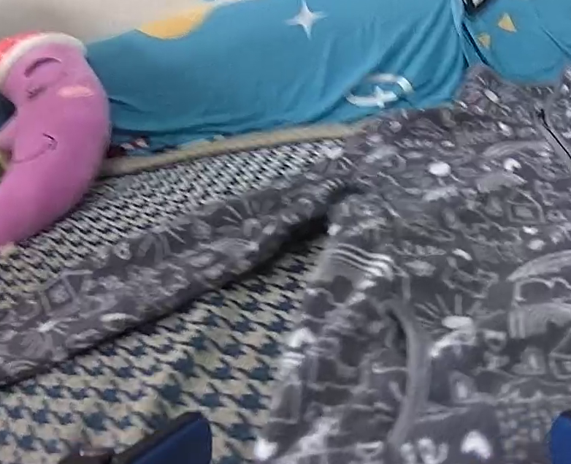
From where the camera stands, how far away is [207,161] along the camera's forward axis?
2.059ft

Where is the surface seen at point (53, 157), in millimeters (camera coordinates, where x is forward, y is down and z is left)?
(549, -84, 253)

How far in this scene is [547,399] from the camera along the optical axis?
0.186 meters

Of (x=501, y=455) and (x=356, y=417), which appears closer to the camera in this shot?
(x=501, y=455)

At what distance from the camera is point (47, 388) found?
1.087ft

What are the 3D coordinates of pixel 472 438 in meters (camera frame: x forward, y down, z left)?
(0.181, 0.076, -0.068)

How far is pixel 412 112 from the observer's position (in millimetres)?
503

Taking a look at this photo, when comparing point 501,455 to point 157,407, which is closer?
point 501,455

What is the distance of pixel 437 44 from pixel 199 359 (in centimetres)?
44.9

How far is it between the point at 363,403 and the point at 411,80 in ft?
1.517

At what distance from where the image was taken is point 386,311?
28.2cm

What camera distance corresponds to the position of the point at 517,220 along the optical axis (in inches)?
14.22

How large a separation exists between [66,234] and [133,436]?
0.325 meters

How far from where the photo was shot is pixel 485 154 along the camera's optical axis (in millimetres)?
442

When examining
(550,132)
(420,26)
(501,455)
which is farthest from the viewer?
(420,26)

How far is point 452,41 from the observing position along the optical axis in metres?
0.576

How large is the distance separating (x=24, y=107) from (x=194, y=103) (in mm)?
216

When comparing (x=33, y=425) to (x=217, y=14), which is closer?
(x=33, y=425)

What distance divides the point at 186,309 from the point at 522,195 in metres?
0.258

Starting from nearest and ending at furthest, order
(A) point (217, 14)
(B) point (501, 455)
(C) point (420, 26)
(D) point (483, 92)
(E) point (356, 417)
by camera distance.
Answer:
(B) point (501, 455), (E) point (356, 417), (D) point (483, 92), (C) point (420, 26), (A) point (217, 14)

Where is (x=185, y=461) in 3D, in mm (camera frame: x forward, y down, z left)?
(120, 53, 25)

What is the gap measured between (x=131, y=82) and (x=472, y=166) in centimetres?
47.4

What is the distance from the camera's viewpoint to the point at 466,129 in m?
0.491
